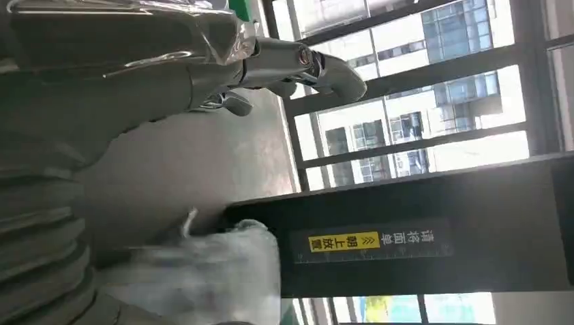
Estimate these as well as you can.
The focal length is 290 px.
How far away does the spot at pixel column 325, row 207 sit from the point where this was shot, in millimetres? 399 millimetres.
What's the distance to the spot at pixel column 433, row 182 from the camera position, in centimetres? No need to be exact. 35 centimetres.
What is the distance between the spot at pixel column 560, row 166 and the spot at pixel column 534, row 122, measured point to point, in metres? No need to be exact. 1.85 metres.
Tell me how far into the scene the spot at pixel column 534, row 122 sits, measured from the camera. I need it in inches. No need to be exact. 67 inches.
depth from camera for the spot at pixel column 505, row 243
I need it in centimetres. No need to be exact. 32 centimetres.
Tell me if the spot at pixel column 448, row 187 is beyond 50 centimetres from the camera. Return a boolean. False
